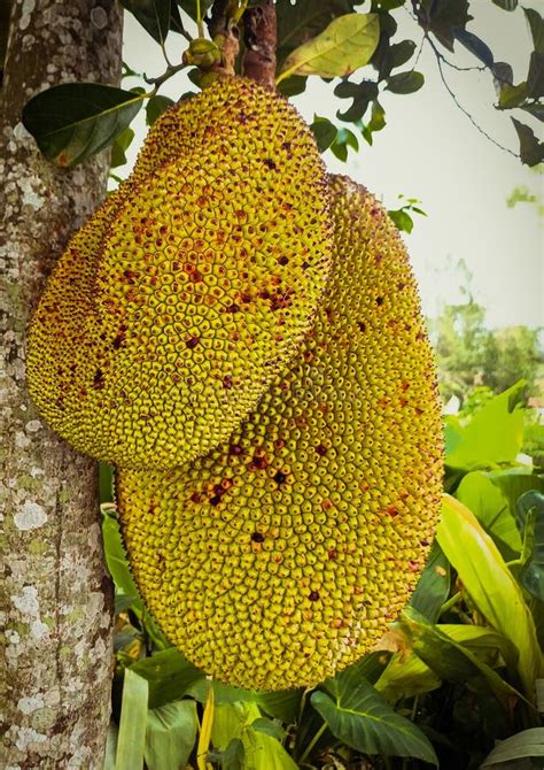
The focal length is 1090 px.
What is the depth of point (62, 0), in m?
1.00
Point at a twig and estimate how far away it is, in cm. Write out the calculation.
Position in the image: (460, 106)
Opposite edges: (426, 36), (518, 158)
Size in the image = √((518 − 426)² + (158 − 36)²) = 153 px
Actual size ≈ 17.7 cm
Distance from the camera = focal length × actual size / size in the image = 1090 × 17.7 / 153 = 126.1 cm
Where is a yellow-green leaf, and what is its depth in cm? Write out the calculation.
Position in the image: (335, 48)
Opposite edges: (278, 78), (379, 25)
Size in the image = √((379 − 278)² + (78 − 25)²) = 114 px
Actual size ≈ 10.7 cm
Distance from the camera = focal length × actual size / size in the image = 1090 × 10.7 / 114 = 102.3 cm
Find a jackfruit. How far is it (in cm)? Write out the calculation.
Position in the image: (305, 487)
Opposite edges: (223, 680), (402, 243)
Size in the image = √((402 − 223)² + (680 − 243)²) = 472 px
Actual size ≈ 41.3 cm
Distance from the camera = focal length × actual size / size in the image = 1090 × 41.3 / 472 = 95.4 cm
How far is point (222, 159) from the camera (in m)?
0.90
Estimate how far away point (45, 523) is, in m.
0.98
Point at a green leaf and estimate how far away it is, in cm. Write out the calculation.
Position in the image: (452, 659)
Opposite edges: (401, 620), (520, 698)
Size in the image = √((520 − 401)² + (698 − 620)²) = 142 px
Actual size ≈ 18.2 cm
Distance from the camera = focal length × actual size / size in the image = 1090 × 18.2 / 142 = 139.7 cm
